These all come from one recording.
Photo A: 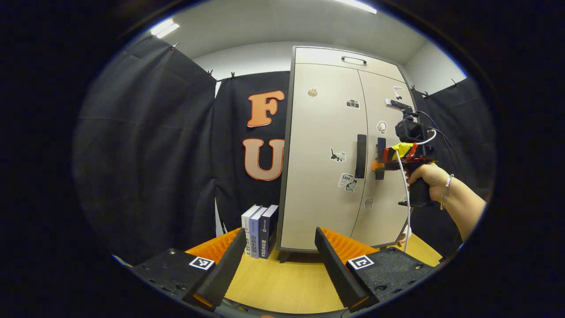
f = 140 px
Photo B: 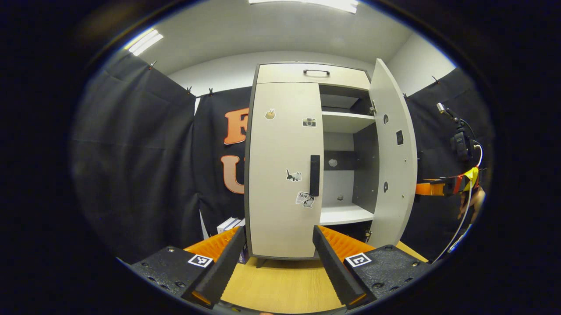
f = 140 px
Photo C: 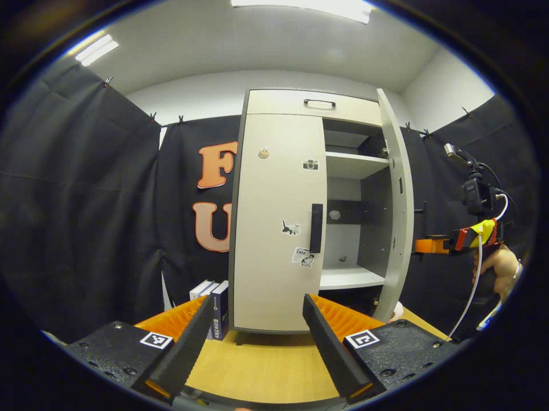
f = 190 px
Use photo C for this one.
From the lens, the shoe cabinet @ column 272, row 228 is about 514 mm away.
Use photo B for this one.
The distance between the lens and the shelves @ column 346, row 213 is 547 mm.
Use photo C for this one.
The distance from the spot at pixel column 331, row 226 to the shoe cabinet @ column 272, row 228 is 405 mm.
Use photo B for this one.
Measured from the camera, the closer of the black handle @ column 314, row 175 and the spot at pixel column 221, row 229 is the black handle @ column 314, row 175.
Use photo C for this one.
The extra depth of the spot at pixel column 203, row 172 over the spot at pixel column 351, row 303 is 393 mm.
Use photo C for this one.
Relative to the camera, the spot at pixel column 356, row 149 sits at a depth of 797 mm.
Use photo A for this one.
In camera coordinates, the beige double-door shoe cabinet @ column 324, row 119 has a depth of 426 mm.
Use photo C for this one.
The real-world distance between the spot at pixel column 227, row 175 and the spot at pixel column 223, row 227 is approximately 345 mm.
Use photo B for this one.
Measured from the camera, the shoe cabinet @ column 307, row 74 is 499 mm away.
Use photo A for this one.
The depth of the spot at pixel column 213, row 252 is 86 mm.
